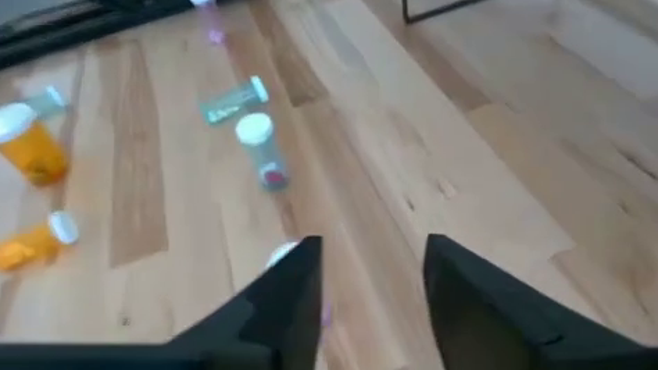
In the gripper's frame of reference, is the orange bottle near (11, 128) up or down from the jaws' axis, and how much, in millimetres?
The gripper should go 37 mm down.
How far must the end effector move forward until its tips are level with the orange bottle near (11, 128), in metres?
I'd say 0.270 m.
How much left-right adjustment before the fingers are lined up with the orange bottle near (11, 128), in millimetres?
I'd say 284 mm to the left.
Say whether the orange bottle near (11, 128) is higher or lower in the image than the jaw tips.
In the image, the orange bottle near (11, 128) appears higher than the jaw tips.
